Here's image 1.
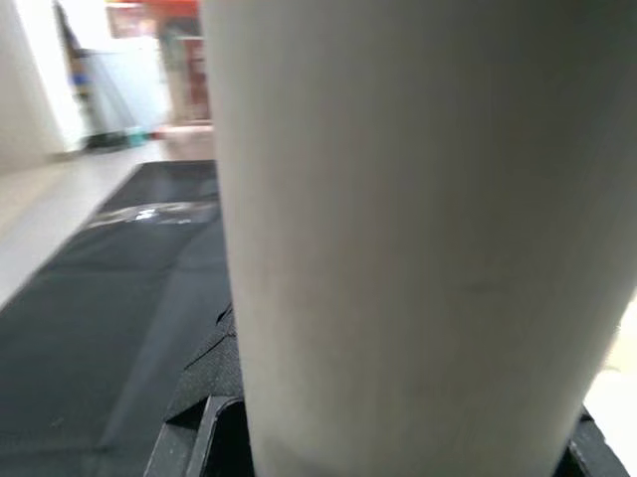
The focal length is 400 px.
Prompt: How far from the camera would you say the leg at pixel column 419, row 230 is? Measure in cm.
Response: The leg at pixel column 419, row 230 sits about 4.2 cm away.

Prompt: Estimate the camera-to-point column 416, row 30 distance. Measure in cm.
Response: 3.6 cm, roughly.

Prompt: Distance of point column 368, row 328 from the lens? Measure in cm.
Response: Maybe 4.8 cm.

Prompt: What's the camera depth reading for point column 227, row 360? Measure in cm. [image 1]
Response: It's about 6.8 cm away.

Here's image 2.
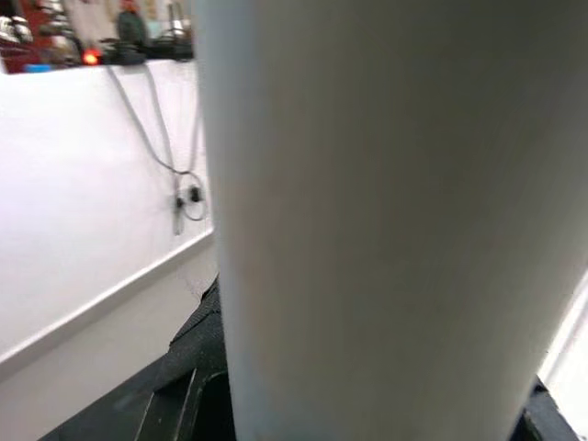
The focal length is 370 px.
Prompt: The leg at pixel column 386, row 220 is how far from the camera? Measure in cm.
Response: Roughly 4.3 cm.

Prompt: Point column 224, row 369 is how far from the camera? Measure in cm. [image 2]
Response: It's 6.6 cm away.

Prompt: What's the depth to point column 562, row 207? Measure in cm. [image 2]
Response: Approximately 4.3 cm.

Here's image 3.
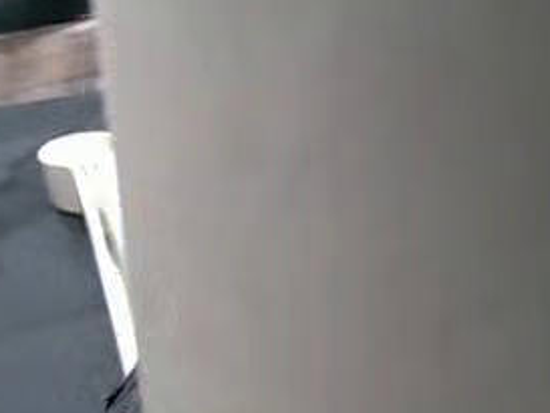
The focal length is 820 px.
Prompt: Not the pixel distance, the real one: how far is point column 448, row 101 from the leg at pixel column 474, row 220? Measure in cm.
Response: It's about 0.6 cm.

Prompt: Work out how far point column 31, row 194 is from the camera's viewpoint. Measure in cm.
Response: Somewhere near 54.5 cm.

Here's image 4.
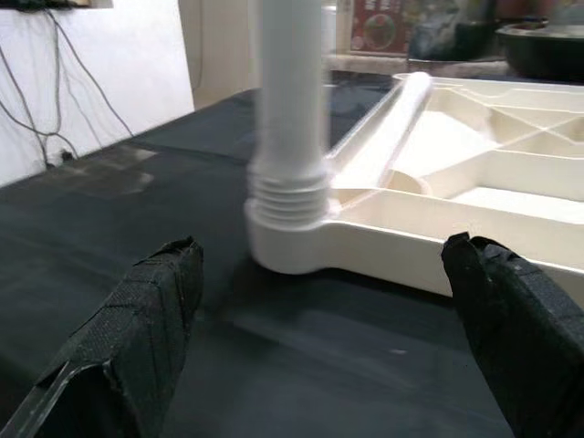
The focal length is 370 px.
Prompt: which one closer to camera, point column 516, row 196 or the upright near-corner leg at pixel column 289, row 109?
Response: That would be the upright near-corner leg at pixel column 289, row 109.

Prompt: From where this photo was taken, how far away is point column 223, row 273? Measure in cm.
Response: Its depth is about 24.5 cm.

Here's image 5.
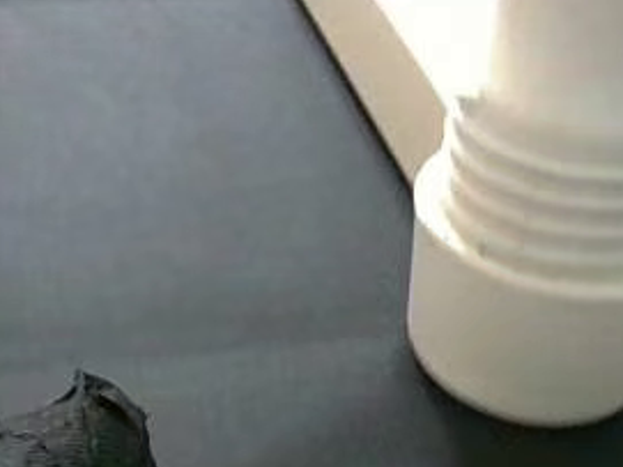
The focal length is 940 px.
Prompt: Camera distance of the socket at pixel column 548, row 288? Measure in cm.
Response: Maybe 16.5 cm.

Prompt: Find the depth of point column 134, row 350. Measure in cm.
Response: Roughly 20.2 cm from the viewpoint.

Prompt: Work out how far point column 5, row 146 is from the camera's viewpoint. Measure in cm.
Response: Roughly 26.9 cm.

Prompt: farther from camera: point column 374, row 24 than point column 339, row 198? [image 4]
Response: Yep

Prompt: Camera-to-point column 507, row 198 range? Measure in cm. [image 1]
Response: Looks like 4.0 cm.

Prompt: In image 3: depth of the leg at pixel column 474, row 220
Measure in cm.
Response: Approximately 4.2 cm.

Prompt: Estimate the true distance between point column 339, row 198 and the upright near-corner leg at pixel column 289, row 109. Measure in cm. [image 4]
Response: About 8.0 cm.

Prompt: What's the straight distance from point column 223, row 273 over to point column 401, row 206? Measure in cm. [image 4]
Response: That's roughly 12.4 cm.

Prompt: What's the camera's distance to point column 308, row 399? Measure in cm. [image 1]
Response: Around 5.6 cm.

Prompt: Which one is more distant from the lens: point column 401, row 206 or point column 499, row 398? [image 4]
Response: Point column 401, row 206, it's more distant.

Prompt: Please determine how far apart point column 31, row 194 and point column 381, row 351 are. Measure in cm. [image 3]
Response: ~52.7 cm

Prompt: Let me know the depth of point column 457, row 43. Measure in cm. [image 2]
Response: That's 3.6 cm.

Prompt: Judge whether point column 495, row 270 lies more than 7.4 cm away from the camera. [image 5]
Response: Yep

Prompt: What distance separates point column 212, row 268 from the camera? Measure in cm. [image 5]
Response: Estimated at 22.7 cm.

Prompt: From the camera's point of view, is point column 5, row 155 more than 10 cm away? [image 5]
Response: Yep

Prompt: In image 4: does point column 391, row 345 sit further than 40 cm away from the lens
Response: Nope

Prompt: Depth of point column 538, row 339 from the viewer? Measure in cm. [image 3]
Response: Around 4.3 cm.

